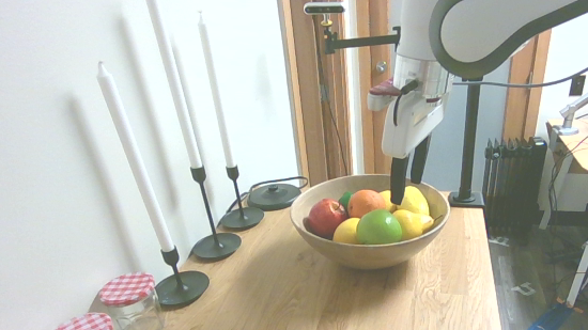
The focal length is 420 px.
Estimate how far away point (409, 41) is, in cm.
56.8
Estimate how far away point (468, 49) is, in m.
0.450
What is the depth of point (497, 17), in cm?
42.9
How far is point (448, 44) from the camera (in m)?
0.459
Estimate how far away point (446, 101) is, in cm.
70.6
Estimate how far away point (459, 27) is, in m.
0.444
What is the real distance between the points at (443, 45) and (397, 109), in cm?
10.8
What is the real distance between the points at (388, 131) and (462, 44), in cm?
15.7
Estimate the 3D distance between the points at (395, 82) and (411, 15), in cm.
9.2
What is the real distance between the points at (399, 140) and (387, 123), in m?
0.028
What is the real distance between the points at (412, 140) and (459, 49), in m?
0.164
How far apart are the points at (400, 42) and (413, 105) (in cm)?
9.7
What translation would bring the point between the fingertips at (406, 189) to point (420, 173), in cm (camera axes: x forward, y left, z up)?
1.8, -2.7, 3.0
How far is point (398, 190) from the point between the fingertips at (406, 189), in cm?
5.5
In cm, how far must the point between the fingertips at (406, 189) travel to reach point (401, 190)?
5.6
